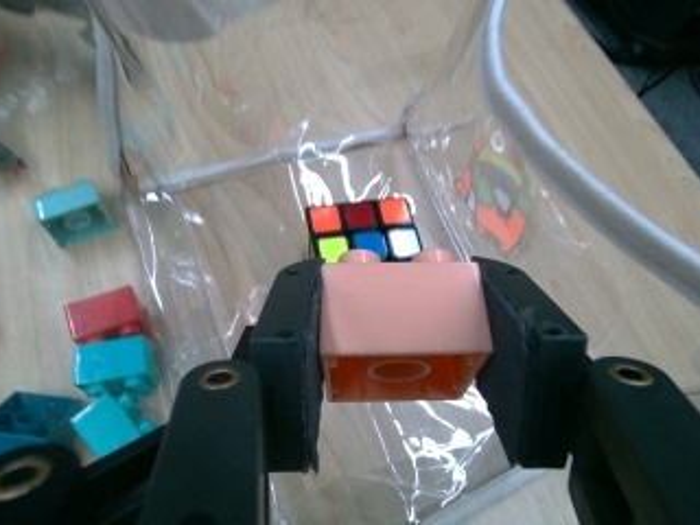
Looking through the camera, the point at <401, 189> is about 0.33 metres away.
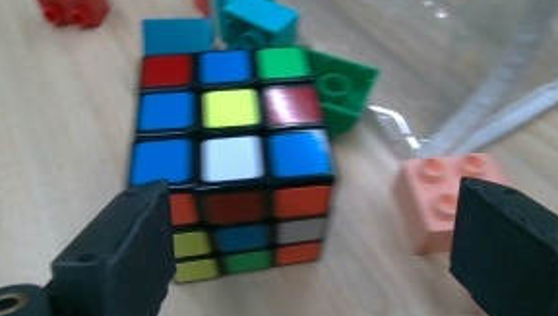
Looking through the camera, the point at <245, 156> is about 0.12 metres away.
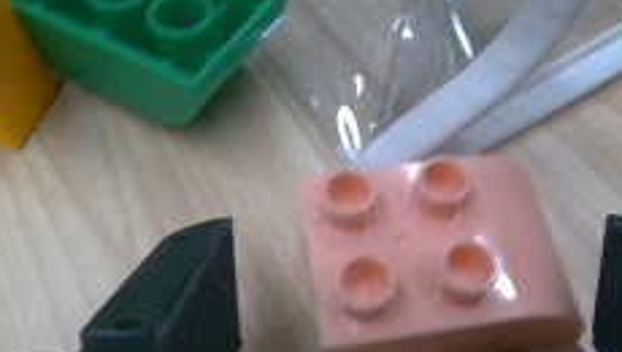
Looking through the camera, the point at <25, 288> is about 0.12 metres away.
